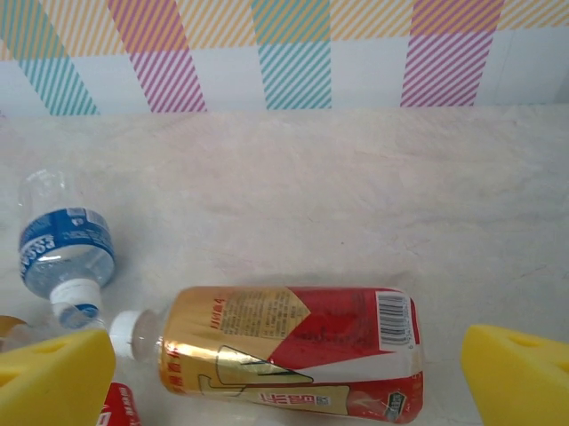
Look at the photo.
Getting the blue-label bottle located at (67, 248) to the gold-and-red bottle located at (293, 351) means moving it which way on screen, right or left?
Right.

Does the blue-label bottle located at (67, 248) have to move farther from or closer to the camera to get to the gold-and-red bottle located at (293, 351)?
Closer.

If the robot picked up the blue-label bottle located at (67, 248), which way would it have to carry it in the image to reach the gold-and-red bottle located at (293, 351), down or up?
Down.

